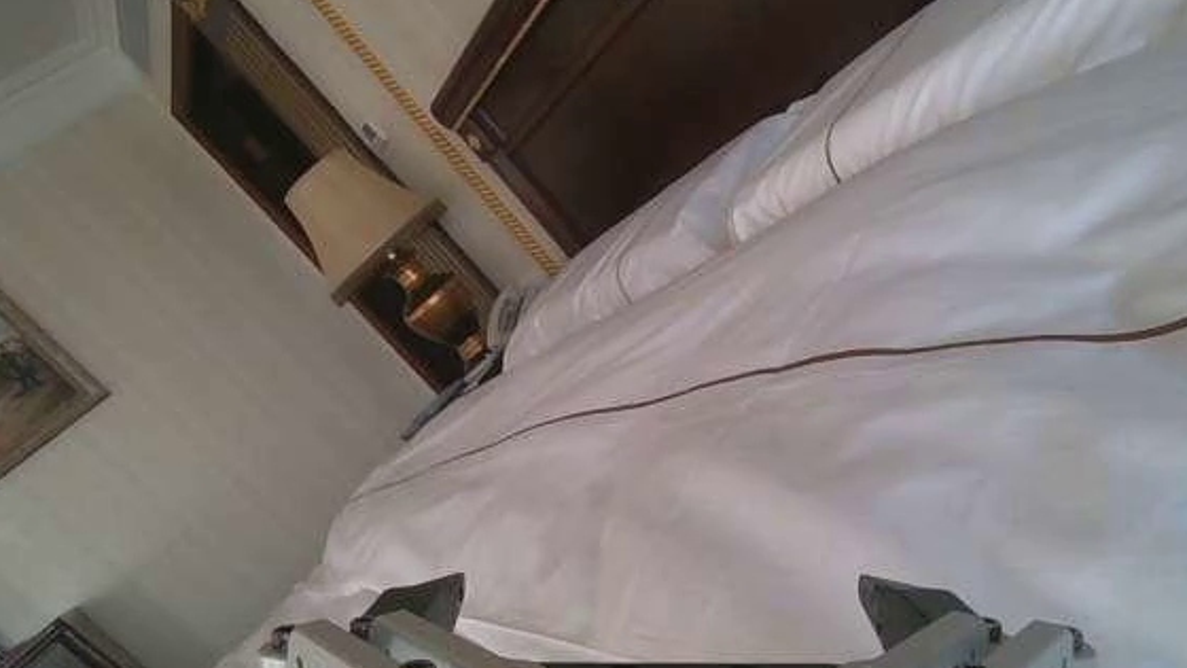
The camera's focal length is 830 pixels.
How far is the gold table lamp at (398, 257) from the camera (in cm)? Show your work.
Real span ≈ 58.3 cm
Endpoints: (286, 195), (469, 297)
Span in the image = √((469 - 286)² + (297 - 195)²) = 210 px
Distance = focal length · real span / span in the image = 830 · 58.3 / 210 = 230.4 cm
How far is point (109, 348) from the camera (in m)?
3.17
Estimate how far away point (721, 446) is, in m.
0.43
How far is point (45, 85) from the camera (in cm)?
320.2
